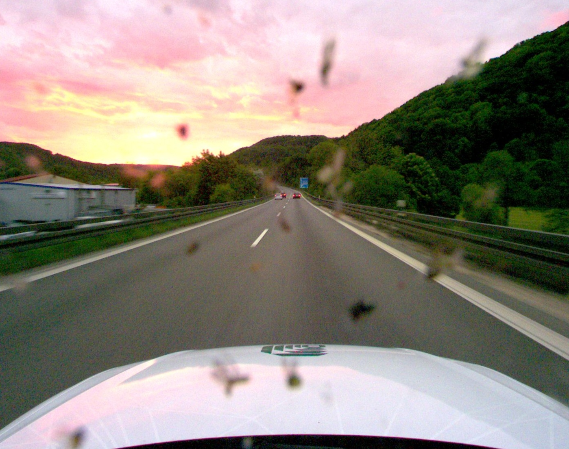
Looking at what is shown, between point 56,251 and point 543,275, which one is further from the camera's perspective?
point 56,251

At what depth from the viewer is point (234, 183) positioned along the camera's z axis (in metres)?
61.5

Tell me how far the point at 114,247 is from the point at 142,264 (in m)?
3.61

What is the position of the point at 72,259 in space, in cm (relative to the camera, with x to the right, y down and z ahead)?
(-533, 87, 1007)

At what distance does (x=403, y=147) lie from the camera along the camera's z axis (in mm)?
74471

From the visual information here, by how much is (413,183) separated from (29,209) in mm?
53842

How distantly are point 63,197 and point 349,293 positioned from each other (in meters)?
46.9

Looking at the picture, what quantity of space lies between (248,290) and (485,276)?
15.2ft

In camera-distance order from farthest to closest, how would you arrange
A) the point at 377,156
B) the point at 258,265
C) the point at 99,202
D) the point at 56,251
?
the point at 377,156 → the point at 99,202 → the point at 56,251 → the point at 258,265

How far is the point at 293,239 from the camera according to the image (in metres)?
14.0

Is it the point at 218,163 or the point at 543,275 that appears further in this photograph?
the point at 218,163

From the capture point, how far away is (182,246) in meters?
12.3

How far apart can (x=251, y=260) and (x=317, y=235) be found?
5.78m

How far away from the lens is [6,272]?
8.18 metres

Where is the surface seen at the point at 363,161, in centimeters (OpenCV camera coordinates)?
(1522, -1216, 7527)

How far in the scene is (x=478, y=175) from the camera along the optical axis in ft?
220

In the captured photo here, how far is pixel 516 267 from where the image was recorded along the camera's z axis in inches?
304

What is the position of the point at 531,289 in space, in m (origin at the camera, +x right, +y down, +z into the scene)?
(4.08, 1.04, 6.56)

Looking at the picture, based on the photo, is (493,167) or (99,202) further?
(493,167)

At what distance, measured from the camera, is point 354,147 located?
77.7 metres

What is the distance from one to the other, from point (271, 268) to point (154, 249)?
491 centimetres

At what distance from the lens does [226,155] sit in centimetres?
7255

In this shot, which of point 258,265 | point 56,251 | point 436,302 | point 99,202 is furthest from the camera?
point 99,202
